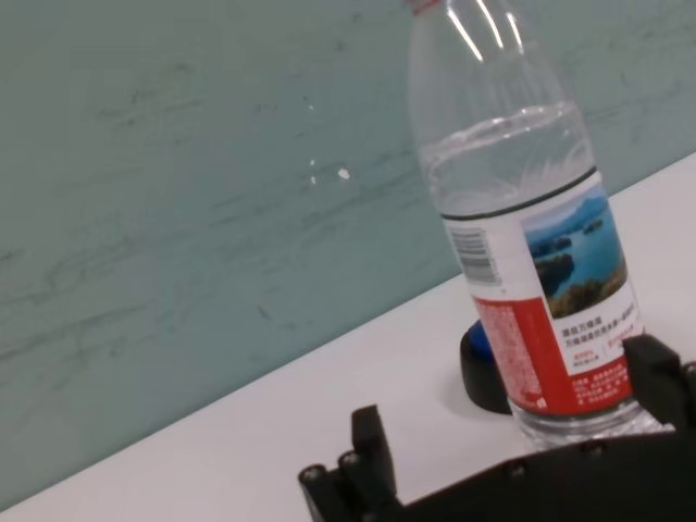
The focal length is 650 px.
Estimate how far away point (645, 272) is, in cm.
45.1
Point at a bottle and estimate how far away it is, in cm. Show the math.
Location: (513, 178)
Edge pixels: (452, 242), (603, 191)
Apparent span = sqrt((603 - 452)**2 + (242 - 191)**2) = 159 px
Real span ~ 5.9 cm
Depth = focal length * real span / apparent span = 650 * 5.9 / 159 = 24.1 cm
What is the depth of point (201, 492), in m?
0.391
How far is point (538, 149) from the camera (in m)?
0.232
